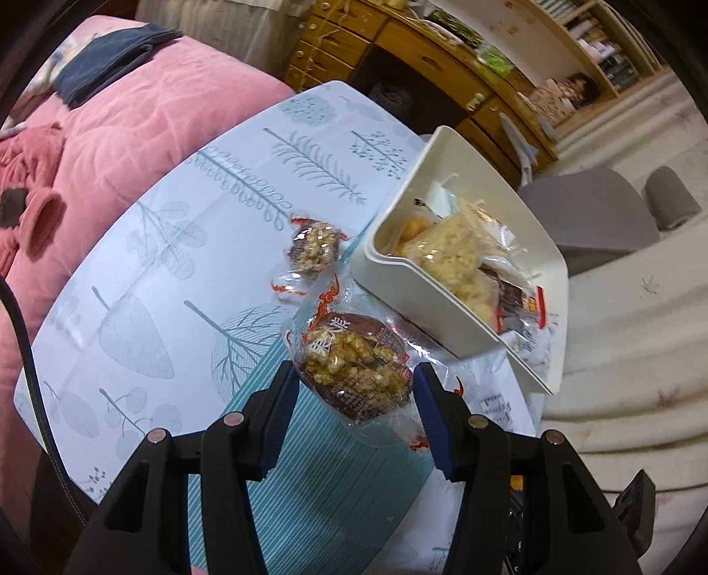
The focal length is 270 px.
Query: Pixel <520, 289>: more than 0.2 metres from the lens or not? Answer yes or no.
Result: Yes.
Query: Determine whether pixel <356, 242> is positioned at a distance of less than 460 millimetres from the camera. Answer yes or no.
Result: Yes.
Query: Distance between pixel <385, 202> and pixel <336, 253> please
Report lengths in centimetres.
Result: Somewhere around 12.5 centimetres.
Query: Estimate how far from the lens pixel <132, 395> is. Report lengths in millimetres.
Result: Estimated at 165 millimetres.
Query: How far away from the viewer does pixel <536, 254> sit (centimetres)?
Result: Its depth is about 38.9 centimetres.
